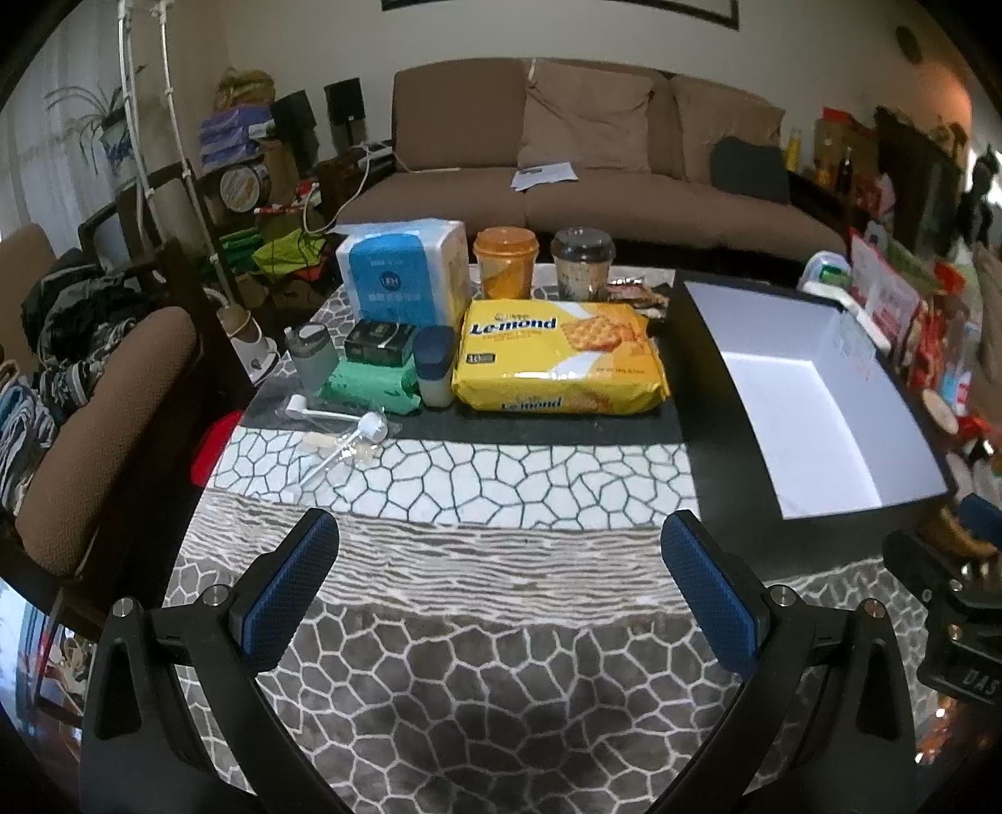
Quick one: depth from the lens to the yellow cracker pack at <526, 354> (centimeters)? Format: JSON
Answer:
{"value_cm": 39}
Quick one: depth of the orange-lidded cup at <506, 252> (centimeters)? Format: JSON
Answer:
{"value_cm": 43}
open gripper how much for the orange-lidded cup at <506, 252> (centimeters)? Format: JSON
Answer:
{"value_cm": 7}
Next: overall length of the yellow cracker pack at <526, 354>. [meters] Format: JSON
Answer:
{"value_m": 0.21}
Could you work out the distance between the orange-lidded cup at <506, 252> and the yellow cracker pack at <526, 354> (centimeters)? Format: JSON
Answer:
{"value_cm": 13}
